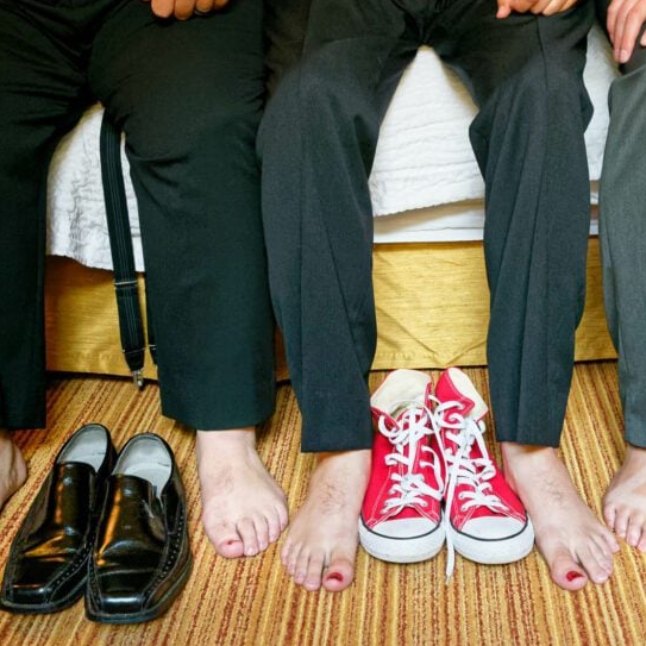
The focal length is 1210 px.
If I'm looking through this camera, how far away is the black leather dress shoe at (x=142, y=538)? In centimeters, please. Around 147.3cm.
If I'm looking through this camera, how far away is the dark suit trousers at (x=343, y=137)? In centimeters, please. Around 153.9cm.
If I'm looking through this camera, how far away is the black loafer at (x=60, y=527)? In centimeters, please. Around 149.2cm.
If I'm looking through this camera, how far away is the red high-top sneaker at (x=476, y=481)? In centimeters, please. Around 156.7cm.
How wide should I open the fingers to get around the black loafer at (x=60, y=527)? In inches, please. Around 3.4in.
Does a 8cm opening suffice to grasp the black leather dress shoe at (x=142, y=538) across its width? Nope.
